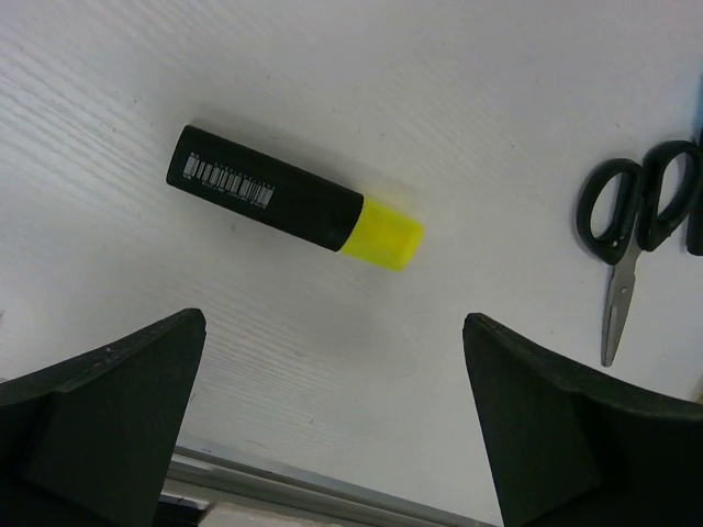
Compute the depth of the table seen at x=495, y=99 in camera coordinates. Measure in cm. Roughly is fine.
Around 18 cm
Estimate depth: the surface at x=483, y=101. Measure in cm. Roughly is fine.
Around 18 cm
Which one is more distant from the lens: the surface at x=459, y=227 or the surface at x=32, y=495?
The surface at x=459, y=227
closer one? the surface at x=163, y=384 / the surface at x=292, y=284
The surface at x=163, y=384
